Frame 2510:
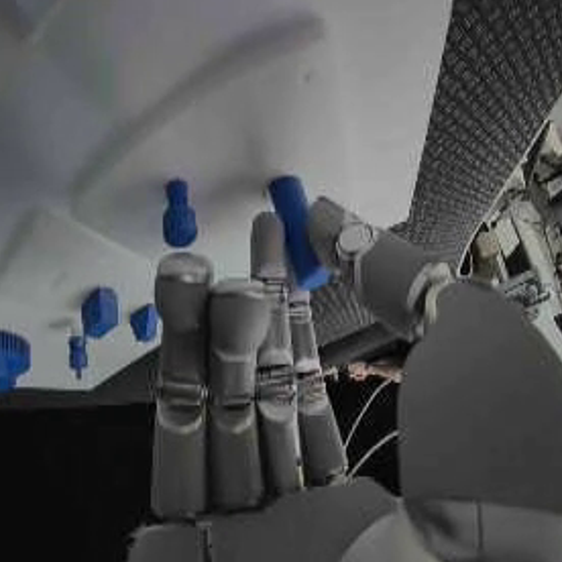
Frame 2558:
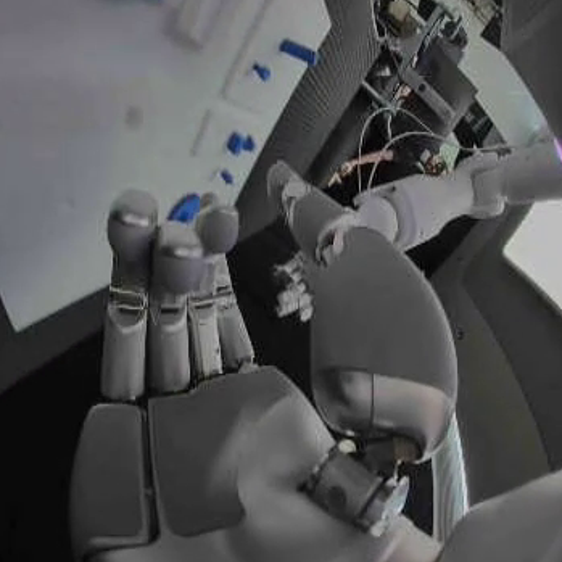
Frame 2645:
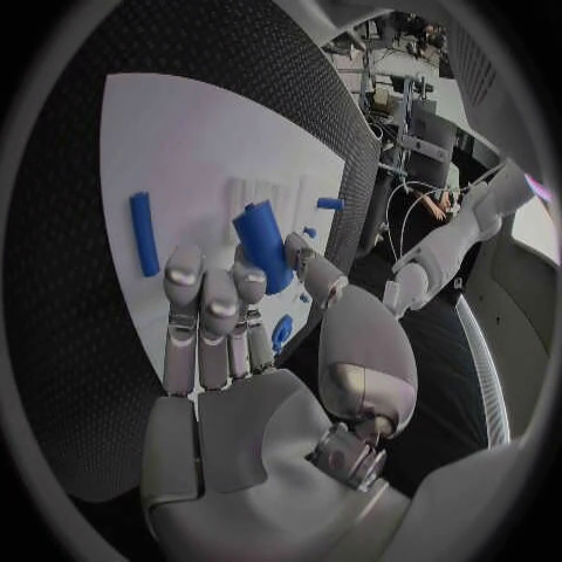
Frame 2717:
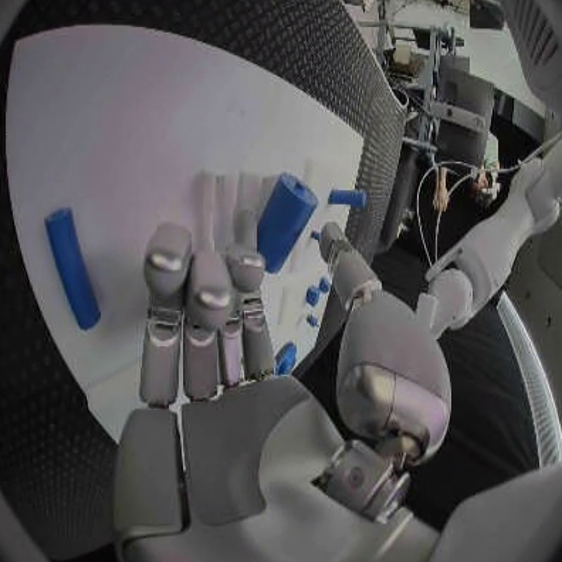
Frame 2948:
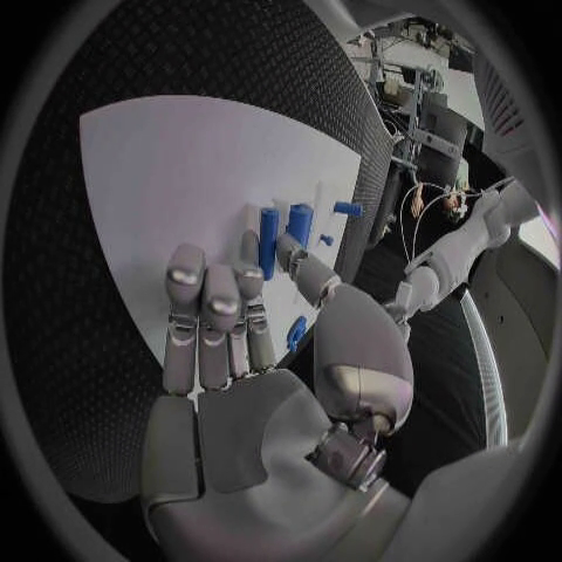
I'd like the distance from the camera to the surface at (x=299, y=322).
Roughly 34.1 cm.
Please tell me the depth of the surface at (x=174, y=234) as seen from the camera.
Roughly 9.8 cm.
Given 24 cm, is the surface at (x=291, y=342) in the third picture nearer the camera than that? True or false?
False.
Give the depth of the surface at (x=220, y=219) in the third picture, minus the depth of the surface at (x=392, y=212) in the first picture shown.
-5.4 cm.
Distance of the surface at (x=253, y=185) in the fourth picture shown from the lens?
Roughly 14.3 cm.
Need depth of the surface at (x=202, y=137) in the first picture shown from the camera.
Roughly 10.1 cm.
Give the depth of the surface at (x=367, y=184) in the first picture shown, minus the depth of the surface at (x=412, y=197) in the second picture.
-21.9 cm.
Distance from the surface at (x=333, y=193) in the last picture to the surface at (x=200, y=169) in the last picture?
Roughly 21.5 cm.
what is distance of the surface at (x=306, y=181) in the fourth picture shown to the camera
Roughly 19.1 cm.
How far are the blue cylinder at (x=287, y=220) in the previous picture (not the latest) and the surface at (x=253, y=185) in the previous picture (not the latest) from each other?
Roughly 3.6 cm.
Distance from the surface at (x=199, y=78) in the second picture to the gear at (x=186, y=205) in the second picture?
Roughly 14.1 cm.
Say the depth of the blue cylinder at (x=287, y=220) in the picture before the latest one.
Roughly 14.1 cm.
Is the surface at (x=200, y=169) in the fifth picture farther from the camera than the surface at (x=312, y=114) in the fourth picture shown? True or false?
False.
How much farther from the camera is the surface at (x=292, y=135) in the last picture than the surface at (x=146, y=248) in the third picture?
4.8 cm.
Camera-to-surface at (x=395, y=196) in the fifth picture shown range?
Roughly 118.9 cm.
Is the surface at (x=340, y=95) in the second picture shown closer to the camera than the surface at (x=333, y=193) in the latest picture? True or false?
False.
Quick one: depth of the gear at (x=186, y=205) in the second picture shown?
Roughly 26.4 cm.
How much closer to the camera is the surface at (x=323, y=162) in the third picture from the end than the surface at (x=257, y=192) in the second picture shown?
25.6 cm.
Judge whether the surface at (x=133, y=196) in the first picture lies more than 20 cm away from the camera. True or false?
False.
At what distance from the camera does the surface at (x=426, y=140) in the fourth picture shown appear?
Roughly 84.2 cm.
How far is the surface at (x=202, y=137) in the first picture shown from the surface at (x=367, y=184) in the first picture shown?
Roughly 10.2 cm.
